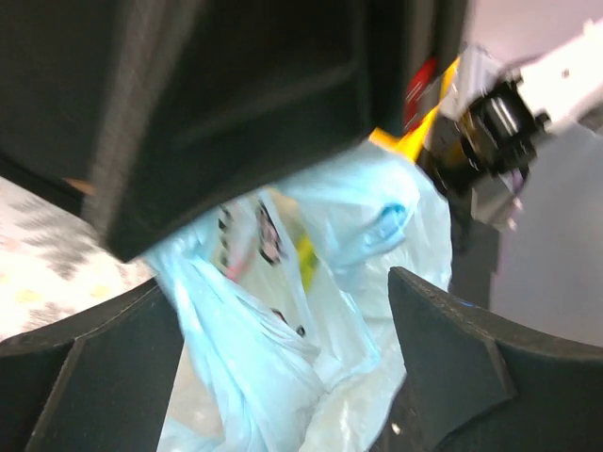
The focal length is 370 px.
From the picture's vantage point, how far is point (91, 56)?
172 millimetres

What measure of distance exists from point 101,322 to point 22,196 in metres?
0.34

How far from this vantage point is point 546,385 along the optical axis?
0.06 m

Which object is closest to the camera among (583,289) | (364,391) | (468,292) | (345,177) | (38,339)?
(38,339)

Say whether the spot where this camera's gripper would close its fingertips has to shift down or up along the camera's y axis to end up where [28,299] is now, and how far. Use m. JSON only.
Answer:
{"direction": "down", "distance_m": 0.043}

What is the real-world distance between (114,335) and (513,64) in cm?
75.8

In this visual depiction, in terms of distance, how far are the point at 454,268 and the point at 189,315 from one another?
392 millimetres

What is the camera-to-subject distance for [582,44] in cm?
31.7

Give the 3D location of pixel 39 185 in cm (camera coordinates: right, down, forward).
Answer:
(-24.3, -4.2, 34.9)

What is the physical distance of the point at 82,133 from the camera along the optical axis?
0.784 ft

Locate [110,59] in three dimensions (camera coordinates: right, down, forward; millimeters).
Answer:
(-85, -78, 169)

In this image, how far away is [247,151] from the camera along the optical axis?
3.96 inches

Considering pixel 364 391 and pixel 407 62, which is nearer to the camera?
pixel 407 62

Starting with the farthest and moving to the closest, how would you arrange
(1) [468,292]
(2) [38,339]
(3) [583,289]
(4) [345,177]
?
(3) [583,289] → (1) [468,292] → (4) [345,177] → (2) [38,339]

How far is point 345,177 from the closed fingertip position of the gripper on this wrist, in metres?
0.07

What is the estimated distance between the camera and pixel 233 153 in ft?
0.32

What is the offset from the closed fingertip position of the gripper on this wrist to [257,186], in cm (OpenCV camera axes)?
(-0.9, -3.0, -4.2)

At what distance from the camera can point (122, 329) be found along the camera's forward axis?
0.292 ft

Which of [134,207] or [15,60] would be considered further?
[15,60]

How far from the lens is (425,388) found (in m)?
0.11

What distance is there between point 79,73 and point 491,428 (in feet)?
0.73

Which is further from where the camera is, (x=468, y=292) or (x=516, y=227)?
(x=516, y=227)

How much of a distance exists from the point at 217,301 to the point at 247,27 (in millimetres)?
84

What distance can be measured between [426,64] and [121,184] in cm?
7.9

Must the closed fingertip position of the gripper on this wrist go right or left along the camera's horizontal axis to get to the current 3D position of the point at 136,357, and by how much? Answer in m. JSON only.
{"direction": "left", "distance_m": 0.040}

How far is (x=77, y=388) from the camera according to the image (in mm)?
71

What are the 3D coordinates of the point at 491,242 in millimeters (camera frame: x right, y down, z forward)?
(253, 17, 470)
